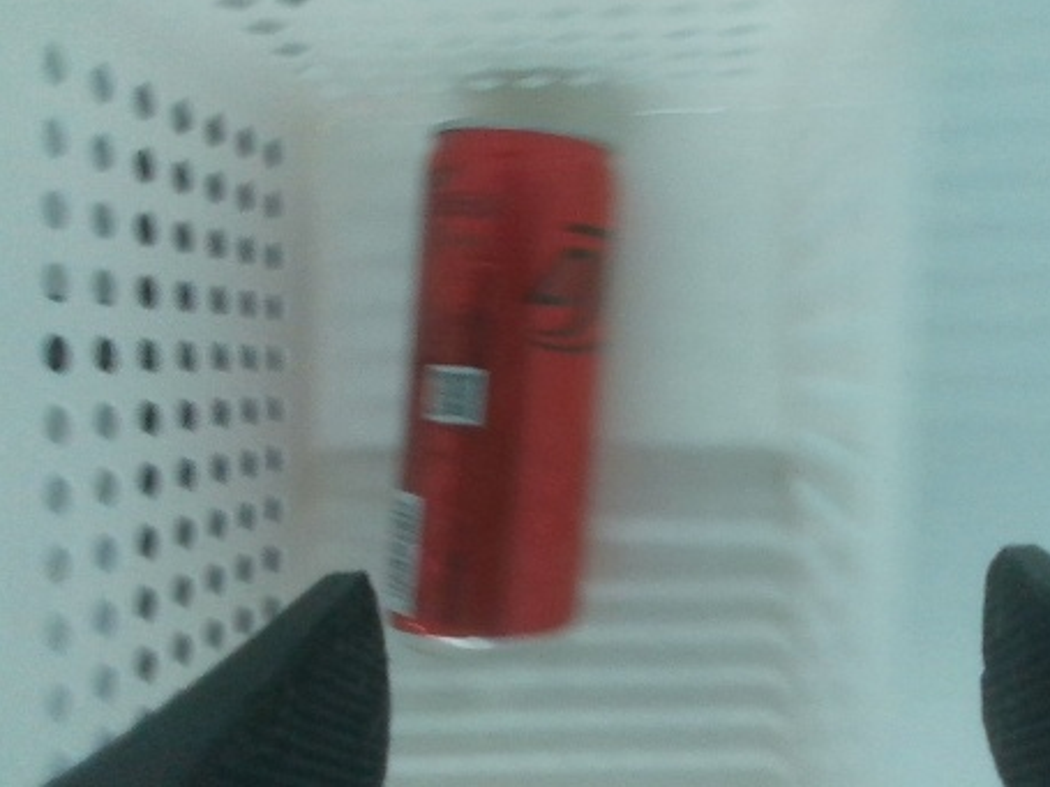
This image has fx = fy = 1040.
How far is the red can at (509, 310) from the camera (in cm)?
25.9
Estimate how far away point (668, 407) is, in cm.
32.6
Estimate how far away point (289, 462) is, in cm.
32.2
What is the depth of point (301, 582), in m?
0.325
